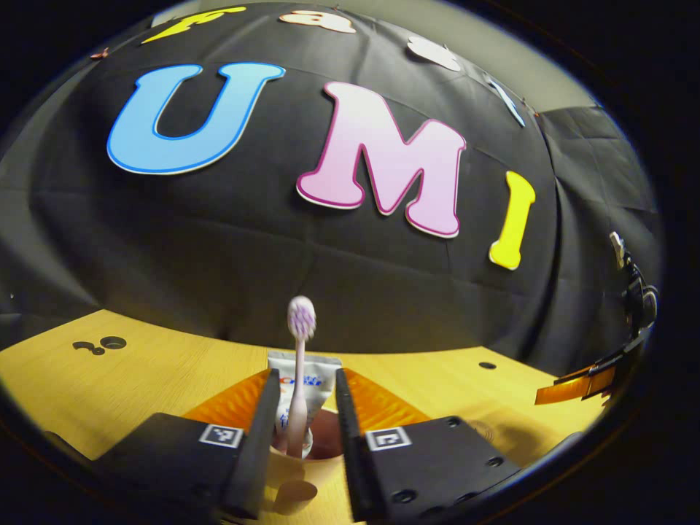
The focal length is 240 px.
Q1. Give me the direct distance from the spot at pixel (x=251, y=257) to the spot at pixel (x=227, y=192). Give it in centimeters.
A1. 12.9 centimeters

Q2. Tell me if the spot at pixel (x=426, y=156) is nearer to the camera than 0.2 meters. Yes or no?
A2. no

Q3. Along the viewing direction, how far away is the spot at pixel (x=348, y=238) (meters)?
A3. 0.409 meters

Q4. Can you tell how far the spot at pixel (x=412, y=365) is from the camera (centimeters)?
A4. 44.5 centimeters

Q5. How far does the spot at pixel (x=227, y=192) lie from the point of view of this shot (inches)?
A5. 12.7 inches

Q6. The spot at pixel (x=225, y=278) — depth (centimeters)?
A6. 35.8 centimeters

